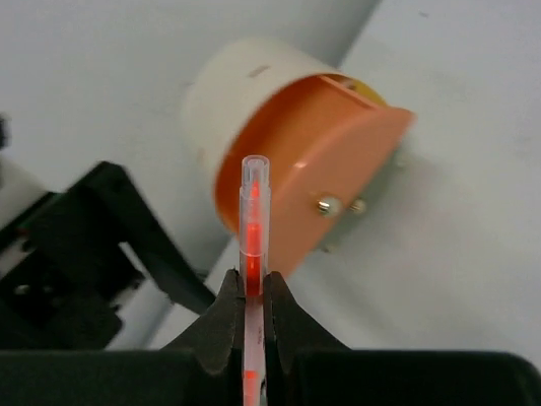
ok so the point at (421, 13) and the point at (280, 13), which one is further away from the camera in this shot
point at (280, 13)
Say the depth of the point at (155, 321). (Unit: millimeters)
860
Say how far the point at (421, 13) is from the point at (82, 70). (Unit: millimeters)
519
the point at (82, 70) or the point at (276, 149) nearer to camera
point at (276, 149)
